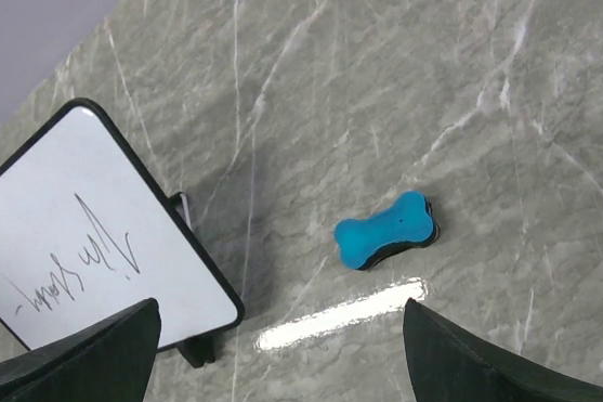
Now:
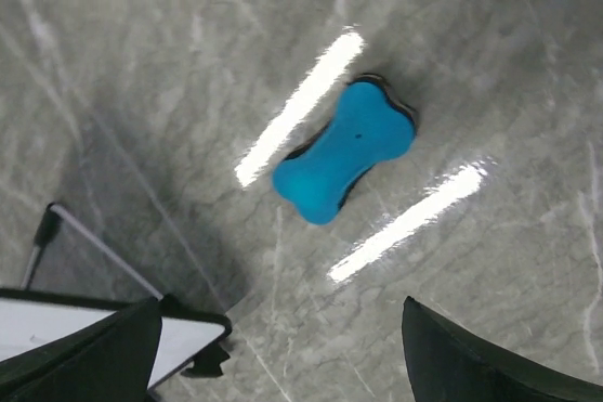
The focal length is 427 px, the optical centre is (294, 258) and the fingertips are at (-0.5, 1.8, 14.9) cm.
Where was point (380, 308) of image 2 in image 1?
[352, 363]
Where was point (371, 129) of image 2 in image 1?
[409, 219]
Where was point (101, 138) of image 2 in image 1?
[246, 168]
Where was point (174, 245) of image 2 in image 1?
[239, 255]
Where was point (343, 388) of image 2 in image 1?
out of view
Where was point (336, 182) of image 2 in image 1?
[374, 242]
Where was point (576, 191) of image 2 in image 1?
[516, 320]
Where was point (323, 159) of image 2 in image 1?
[372, 226]
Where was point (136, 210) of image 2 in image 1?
[232, 221]
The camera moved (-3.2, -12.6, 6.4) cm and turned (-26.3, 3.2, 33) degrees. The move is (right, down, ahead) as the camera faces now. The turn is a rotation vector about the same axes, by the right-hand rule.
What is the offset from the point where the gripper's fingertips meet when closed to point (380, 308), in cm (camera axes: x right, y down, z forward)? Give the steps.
Same point in image 1: (352, 363)
Lens distortion: small
With the camera's turn undone = (352, 363) rotated by (26.3, -3.2, -33) degrees = (321, 132)
Parallax in y = 132 - 308 = -176 px
Pixels from centre = 132 - 258 = -126 px
Depth = (focal length * move down - pixels from centre * move ahead) / parallax = (427 * (-12.6) - (-126) * 6.4) / (-176) = (-5380.2 - (-806.4)) / (-176) = -4573.8 / (-176) = 26.0 cm
Right of the camera = (x - centre x) * depth / focal length = (380 - 294) * 26.0 / 427 = 5.2 cm
Down from the camera = (y - centre y) * depth / focal length = (308 - 258) * 26.0 / 427 = 3.0 cm
Offset = (right, down, depth) - fingertips = (5.2, 3.0, 26.0) - (-0.5, 1.8, 14.9) = (5.7, 1.2, 11.1) cm
Would the fingertips close on that exact spot? no
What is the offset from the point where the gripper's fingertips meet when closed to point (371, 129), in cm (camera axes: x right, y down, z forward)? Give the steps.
Same point in image 1: (409, 219)
Lens distortion: small
With the camera's turn undone = (409, 219) rotated by (26.3, -3.2, -33) degrees = (295, -56)
Parallax in y = -56 - 129 = -185 px
Pixels from centre = -56 - 258 = -314 px
Depth = (focal length * move down - pixels from centre * move ahead) / parallax = (427 * (-12.6) - (-314) * 6.4) / (-185) = (-5380.2 - (-2009.6)) / (-185) = -3370.6 / (-185) = 18.2 cm
Right of the camera = (x - centre x) * depth / focal length = (371 - 294) * 18.2 / 427 = 3.3 cm
Down from the camera = (y - centre y) * depth / focal length = (129 - 258) * 18.2 / 427 = -5.5 cm
Offset = (right, down, depth) - fingertips = (3.3, -5.5, 18.2) - (-0.5, 1.8, 14.9) = (3.8, -7.3, 3.3) cm
Would the fingertips close on that exact spot? no
